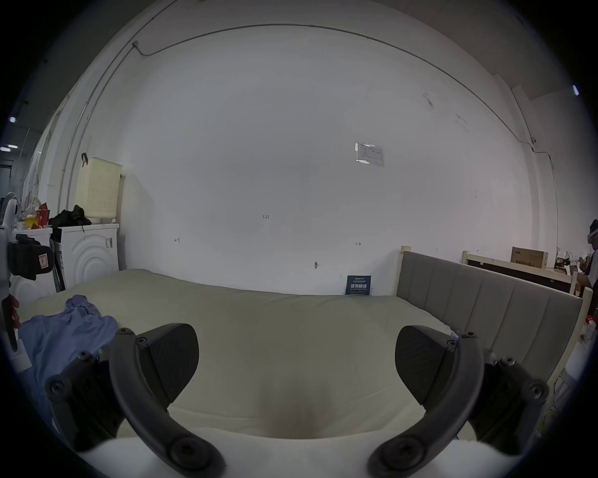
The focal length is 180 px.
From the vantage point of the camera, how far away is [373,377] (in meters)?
0.38

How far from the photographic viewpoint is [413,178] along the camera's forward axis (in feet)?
3.67

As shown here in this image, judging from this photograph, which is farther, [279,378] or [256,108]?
[256,108]

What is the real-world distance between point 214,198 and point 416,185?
1.46 m

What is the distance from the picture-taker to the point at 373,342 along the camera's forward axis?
1.811ft

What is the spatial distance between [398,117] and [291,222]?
1.24 m

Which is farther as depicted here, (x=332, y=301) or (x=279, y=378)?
(x=332, y=301)

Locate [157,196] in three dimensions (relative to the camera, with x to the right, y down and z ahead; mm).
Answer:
(-1062, -319, 1021)

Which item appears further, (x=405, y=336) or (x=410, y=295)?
(x=410, y=295)

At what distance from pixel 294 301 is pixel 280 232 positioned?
0.42 meters

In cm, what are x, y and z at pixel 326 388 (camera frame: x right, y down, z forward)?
(7.2, 39.0, 35.1)

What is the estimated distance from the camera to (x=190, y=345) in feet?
0.23

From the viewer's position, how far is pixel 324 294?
113.8cm

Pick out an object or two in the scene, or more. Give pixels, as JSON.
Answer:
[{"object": "shirt", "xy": [65, 335]}]

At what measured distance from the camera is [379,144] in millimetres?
1083

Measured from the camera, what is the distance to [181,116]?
3.191ft

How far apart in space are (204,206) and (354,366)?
3.860 ft

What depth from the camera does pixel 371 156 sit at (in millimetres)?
1088
